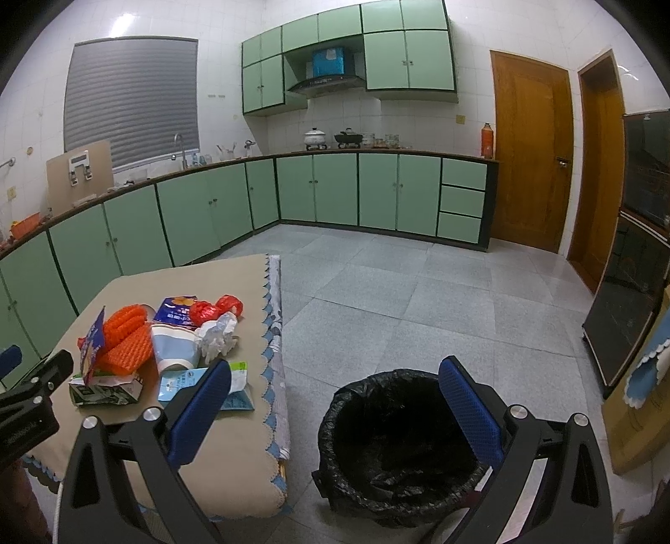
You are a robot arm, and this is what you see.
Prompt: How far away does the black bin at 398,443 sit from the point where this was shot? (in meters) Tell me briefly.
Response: I'd estimate 0.584m.

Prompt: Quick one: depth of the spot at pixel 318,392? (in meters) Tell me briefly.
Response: Maybe 0.883m.

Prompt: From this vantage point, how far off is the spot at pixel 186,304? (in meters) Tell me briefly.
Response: The spot at pixel 186,304 sits about 0.436m away.

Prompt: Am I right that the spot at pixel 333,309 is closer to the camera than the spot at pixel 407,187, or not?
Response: yes

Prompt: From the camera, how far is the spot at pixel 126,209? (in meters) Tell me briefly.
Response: About 1.266m.

